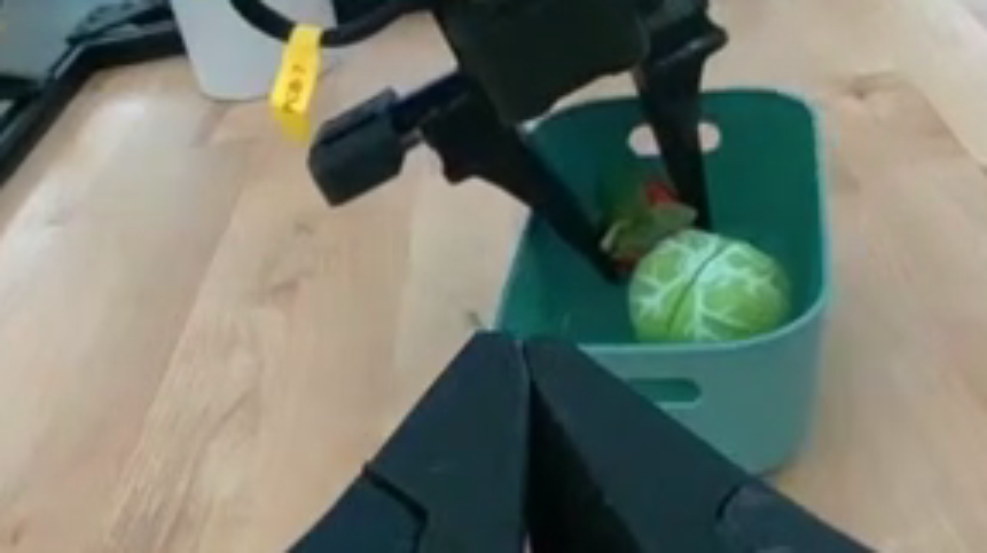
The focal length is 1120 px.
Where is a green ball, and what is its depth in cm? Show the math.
Position in the image: (706, 293)
Opposite edges: (631, 286), (789, 286)
Apparent size = 789 − 631 = 158 px
Physical size ≈ 4.8 cm
Depth = focal length × physical size / apparent size = 1120 × 4.8 / 158 = 34.0 cm
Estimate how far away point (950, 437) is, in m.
0.325
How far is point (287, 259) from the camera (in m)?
0.501
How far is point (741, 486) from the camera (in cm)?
7.4
